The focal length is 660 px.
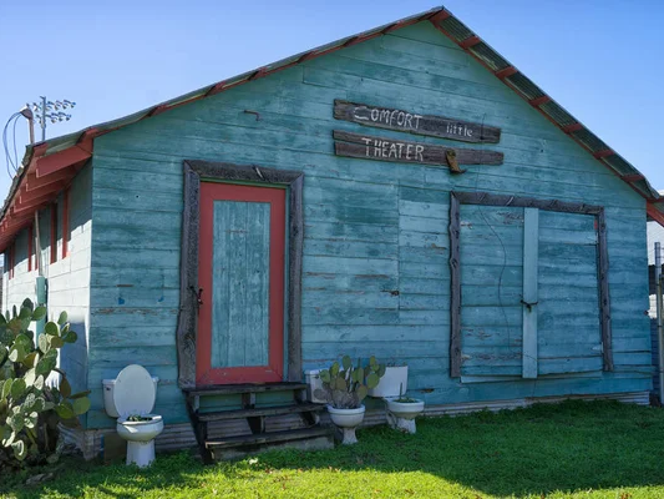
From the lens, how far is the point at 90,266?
22.6 ft

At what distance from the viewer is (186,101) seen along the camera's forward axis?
7361 mm

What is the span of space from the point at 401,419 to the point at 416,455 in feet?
3.58

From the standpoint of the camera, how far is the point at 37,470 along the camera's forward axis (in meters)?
6.16

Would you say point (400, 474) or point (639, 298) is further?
point (639, 298)

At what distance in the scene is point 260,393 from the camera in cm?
751

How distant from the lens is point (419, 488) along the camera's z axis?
223 inches

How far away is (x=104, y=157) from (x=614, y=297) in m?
7.80

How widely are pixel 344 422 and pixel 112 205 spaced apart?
11.3ft

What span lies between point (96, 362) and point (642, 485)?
5.42 meters

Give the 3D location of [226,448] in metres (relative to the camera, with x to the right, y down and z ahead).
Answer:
(-1.04, 1.94, 6.44)

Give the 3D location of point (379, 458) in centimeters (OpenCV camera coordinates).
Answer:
(49, 214, 673)

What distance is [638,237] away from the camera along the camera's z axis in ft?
34.8

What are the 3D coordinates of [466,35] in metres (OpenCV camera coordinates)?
(1.88, -2.98, 9.14)

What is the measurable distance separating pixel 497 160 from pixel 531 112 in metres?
1.06

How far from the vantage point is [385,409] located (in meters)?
8.38

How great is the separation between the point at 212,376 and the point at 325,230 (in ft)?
7.27

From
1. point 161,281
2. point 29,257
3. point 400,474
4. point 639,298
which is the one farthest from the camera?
point 29,257

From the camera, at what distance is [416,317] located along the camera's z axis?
868cm

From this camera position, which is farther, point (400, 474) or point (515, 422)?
point (515, 422)

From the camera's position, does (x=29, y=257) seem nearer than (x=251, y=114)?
No

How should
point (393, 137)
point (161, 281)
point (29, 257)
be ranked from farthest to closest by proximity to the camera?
point (29, 257) → point (393, 137) → point (161, 281)

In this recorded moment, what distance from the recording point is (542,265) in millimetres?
9689
